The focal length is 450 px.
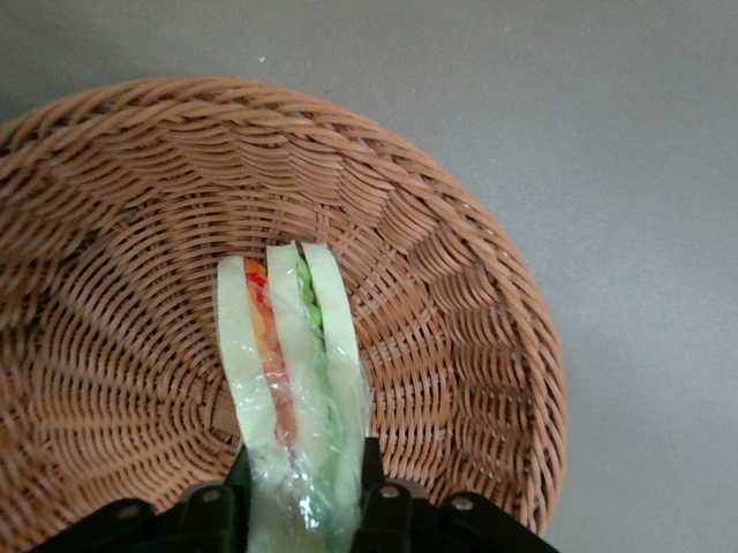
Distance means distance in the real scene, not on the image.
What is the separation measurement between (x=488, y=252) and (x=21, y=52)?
22.5 centimetres

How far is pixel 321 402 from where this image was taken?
0.484ft

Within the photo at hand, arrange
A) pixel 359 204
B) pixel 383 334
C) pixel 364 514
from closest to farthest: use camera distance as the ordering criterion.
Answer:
pixel 364 514 → pixel 359 204 → pixel 383 334

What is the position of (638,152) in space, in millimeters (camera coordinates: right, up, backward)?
(134, 65, -223)

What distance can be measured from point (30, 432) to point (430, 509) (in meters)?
0.212

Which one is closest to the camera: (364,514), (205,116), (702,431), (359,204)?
(364,514)

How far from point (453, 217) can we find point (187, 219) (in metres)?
0.123

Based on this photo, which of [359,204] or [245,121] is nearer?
[245,121]

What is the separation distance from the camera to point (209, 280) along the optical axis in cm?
21.6

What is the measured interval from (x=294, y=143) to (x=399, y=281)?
8.1cm

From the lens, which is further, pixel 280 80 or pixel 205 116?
pixel 280 80

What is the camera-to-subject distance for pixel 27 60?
0.665 feet

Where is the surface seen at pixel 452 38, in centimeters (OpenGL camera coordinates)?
(3.8, 11.5, -21.0)

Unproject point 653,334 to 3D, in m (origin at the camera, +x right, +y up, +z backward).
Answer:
(0.152, -0.029, -0.241)

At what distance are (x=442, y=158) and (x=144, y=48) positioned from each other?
0.483ft

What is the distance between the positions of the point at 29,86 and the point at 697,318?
35.3 centimetres

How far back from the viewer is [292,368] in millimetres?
153

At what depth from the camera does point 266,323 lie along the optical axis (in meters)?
0.161

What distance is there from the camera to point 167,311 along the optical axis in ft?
0.711

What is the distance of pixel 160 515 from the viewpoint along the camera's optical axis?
105 millimetres

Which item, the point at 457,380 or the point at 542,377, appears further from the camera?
the point at 457,380

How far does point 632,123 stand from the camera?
0.221m

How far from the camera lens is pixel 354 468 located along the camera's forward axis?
0.451 ft
